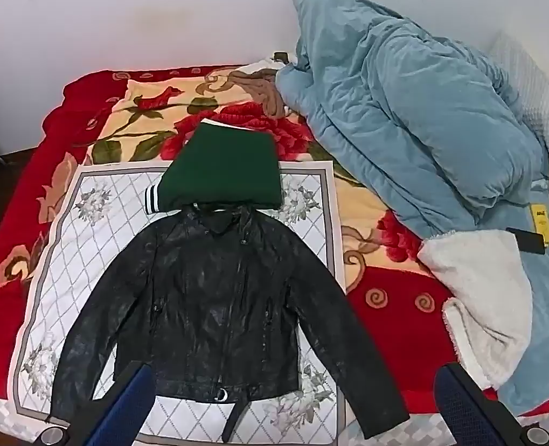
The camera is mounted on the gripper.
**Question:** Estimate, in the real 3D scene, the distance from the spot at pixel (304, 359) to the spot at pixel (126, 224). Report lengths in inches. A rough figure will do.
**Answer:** ~22 in.

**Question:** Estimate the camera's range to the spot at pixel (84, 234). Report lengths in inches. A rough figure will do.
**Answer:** ~31 in.

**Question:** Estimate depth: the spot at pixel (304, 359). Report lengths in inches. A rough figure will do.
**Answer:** ~24 in.

